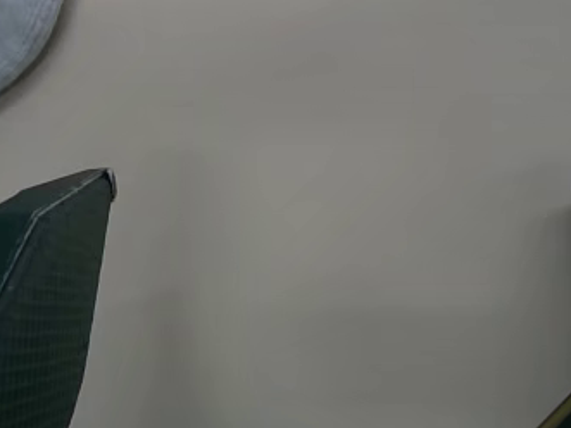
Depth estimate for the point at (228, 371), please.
Looks like 11.4 cm.
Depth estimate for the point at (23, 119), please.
Looks like 15.1 cm.
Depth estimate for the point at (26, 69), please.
Looks like 15.4 cm.
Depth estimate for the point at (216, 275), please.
Looks like 12.0 cm.
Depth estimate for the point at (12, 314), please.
Looks like 6.5 cm.
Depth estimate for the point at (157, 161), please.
Looks like 13.5 cm.
